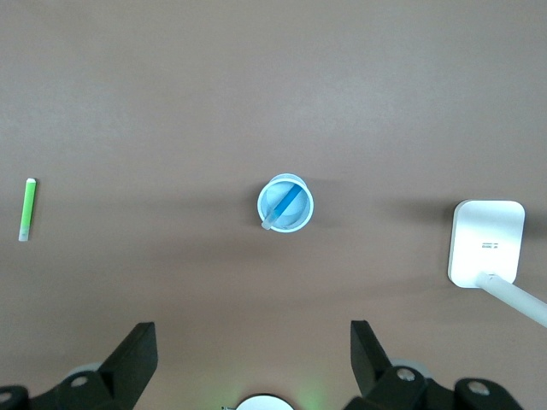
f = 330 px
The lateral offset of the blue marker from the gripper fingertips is 20 mm right.
